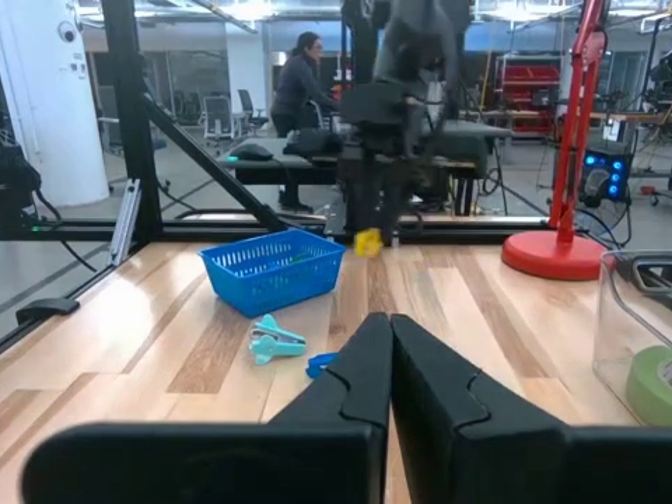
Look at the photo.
**Distance of the point at (52, 77) from the lens in metres? Round it.**
3.4 m.

**Distance of the point at (114, 192) from the lens in metres? Round it.**
3.8 m.

**Distance of the point at (182, 275) from the lens in metres? Round it.**
0.6 m.

**Distance of the point at (382, 112) from the lens in metres? Round it.**
0.4 m.

**Distance of the point at (35, 275) from the lens in metres? Round it.**
2.8 m.

**Distance of the point at (657, 87) from the lens in metres? Round it.**
3.6 m.

